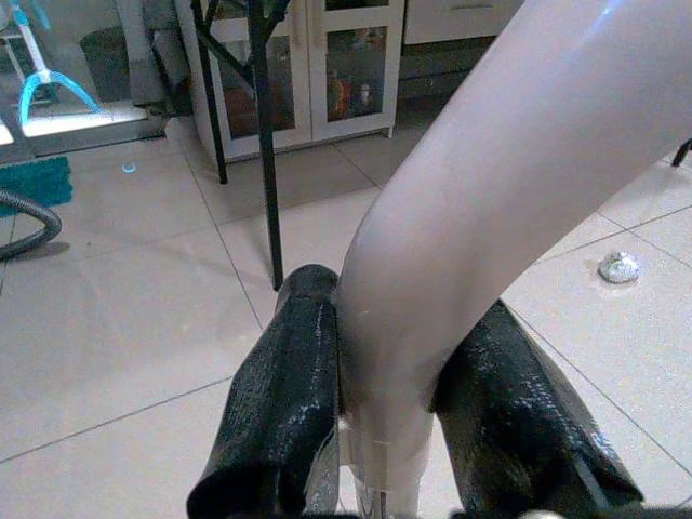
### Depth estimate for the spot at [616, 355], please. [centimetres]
Maybe 85.1 centimetres.

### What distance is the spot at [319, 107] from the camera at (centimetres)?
That's 138.1 centimetres.

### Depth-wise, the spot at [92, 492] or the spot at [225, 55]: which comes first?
The spot at [92, 492] is closest.

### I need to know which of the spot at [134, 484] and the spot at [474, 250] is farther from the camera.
The spot at [134, 484] is more distant.

